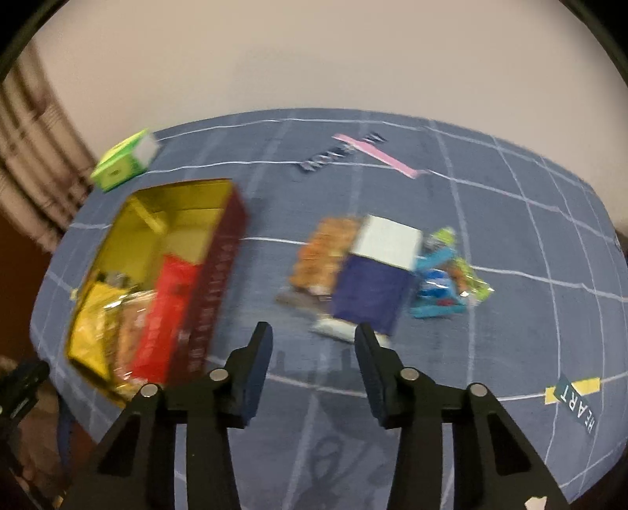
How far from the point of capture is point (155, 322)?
0.527ft

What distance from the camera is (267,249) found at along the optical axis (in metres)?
0.235

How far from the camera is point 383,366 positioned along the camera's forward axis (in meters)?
0.083

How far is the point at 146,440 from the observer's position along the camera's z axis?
0.042 m

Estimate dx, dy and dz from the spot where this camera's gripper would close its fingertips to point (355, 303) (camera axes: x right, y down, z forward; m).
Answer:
(0.031, -0.008, 0.053)

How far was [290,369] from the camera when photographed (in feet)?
0.584

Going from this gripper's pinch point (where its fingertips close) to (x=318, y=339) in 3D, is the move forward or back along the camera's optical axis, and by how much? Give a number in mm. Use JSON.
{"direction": "forward", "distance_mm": 58}

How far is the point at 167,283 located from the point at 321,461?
0.619ft

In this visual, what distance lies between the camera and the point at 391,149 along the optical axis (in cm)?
29.1

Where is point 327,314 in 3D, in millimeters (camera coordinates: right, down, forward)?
(11, 36, 181)

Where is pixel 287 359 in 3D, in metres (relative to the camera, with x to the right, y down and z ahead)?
(-0.020, 0.074, 0.182)

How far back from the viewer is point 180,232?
260 millimetres

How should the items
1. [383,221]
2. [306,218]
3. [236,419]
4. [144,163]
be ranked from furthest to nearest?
[144,163], [306,218], [383,221], [236,419]

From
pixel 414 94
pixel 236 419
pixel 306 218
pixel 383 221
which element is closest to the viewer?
pixel 236 419

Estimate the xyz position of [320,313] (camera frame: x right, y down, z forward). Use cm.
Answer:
(0.6, 3.5, 18.2)

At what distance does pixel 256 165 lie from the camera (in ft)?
0.994

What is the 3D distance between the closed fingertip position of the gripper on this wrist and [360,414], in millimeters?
85

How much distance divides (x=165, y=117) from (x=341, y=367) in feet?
2.079

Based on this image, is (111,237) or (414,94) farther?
(414,94)

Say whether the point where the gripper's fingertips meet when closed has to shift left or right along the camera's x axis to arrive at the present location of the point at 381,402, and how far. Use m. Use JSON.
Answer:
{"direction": "right", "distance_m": 0.022}

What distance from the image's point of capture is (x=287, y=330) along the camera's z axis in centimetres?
19.4

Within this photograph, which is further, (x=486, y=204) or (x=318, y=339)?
(x=486, y=204)

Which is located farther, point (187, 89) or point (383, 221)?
point (187, 89)

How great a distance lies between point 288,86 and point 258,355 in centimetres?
43.9

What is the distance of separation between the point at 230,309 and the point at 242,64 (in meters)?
0.423

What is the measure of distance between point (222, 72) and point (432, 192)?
42.9 centimetres

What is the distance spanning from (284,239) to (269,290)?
0.056m
